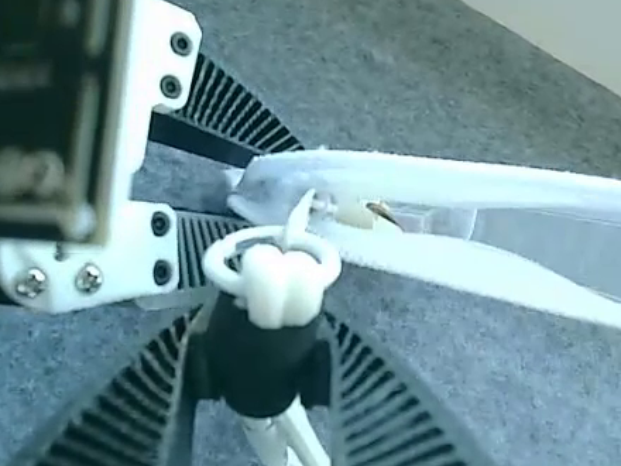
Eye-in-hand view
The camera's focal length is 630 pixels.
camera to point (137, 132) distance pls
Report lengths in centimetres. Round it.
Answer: About 14 centimetres.
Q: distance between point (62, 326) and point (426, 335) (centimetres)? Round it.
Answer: About 17 centimetres.
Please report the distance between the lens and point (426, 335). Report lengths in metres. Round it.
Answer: Estimated at 0.33 metres.
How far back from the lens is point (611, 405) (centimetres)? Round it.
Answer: Point (611, 405) sits about 34 centimetres away.
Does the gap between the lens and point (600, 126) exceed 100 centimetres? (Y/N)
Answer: N
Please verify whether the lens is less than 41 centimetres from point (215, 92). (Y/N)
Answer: Y
